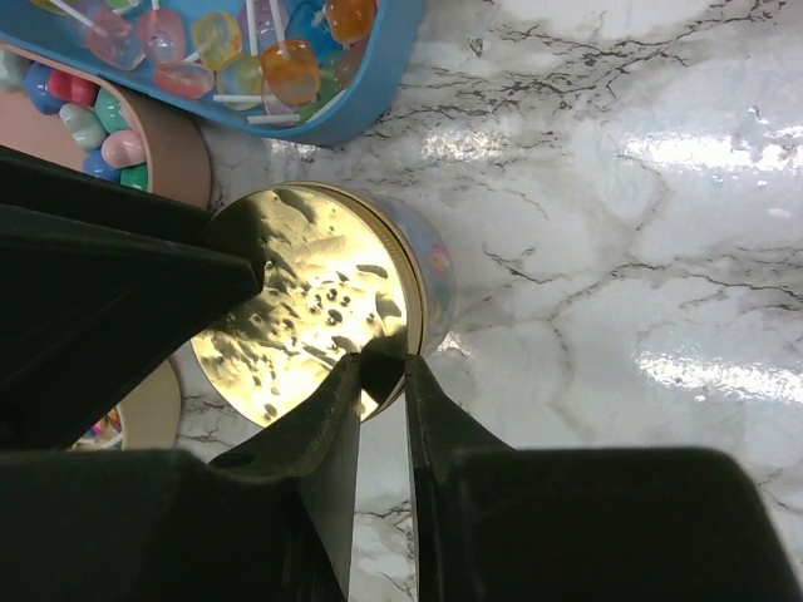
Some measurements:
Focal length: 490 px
Left or right: where is the gold lid at column 330, row 297 relative to the jaws? Format: JSON
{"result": "left"}
Would lining up on the blue tray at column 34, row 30 mean heading right? Format: JSON
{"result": false}
How much further along its pointing direction must the tool tip go to reach the level of the blue tray? Report lengths in cm. A rough figure will do. Format: JSON
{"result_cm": 14}
